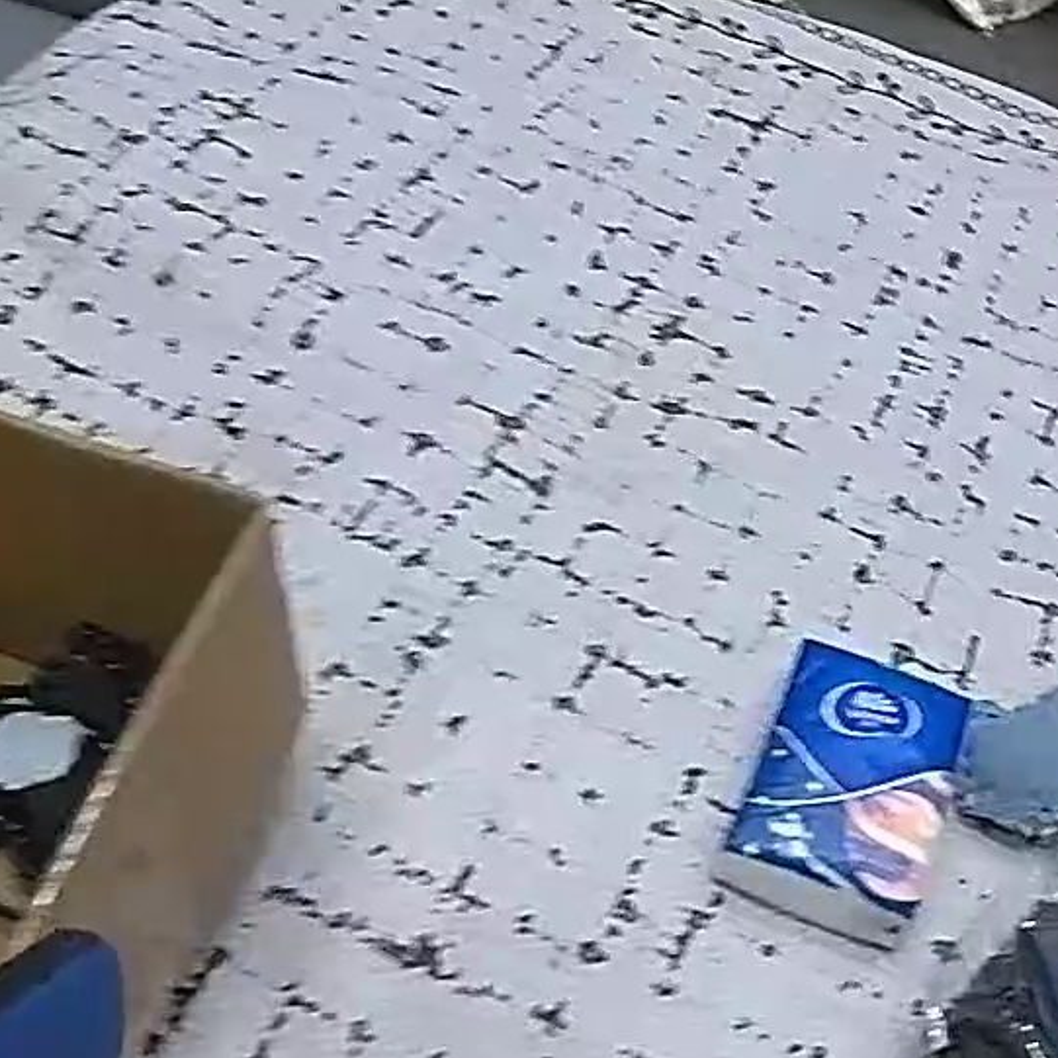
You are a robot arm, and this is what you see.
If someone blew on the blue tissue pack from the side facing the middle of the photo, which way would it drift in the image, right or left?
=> Right.
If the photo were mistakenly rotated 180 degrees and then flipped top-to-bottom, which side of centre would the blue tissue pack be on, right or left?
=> Left.
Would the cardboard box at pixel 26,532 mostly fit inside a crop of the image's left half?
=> Yes.
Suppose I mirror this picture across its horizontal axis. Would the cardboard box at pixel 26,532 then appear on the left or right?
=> Left.
